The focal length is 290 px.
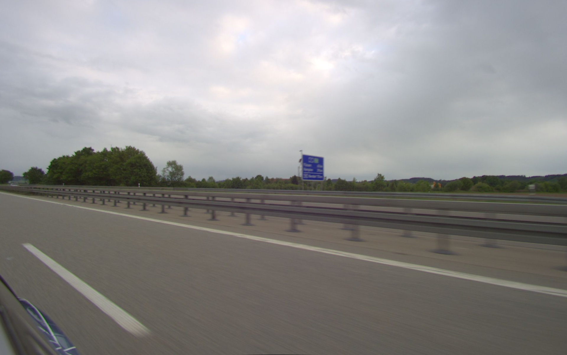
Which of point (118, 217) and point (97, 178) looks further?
point (97, 178)

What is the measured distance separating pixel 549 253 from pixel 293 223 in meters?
7.79

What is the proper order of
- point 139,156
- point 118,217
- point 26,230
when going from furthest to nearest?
point 139,156, point 118,217, point 26,230

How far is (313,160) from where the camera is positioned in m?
30.2

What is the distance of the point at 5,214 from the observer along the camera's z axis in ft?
47.2

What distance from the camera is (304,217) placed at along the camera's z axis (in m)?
8.06

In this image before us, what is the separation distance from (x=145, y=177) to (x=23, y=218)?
53689 mm

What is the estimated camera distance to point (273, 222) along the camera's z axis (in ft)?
40.4

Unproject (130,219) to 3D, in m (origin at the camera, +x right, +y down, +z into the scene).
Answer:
(-5.91, 1.68, 11.74)

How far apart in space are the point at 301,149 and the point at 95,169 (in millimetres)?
65876

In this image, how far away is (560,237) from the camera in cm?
475

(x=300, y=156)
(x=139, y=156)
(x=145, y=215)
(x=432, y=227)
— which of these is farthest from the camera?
(x=139, y=156)

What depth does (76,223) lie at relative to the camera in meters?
11.0

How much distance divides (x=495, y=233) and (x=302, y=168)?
80.0ft

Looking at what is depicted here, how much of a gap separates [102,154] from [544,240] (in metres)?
86.5

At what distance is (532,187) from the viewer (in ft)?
54.8

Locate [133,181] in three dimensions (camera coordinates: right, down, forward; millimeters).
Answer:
(-30702, 1017, 61911)

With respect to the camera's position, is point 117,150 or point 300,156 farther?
point 117,150

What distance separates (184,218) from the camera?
12204 mm

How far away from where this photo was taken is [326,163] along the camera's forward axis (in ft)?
102

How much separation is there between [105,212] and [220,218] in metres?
6.30

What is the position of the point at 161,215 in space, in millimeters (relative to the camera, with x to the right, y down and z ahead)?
(-5392, 1739, 13447)

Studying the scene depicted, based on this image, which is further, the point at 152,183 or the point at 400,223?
the point at 152,183
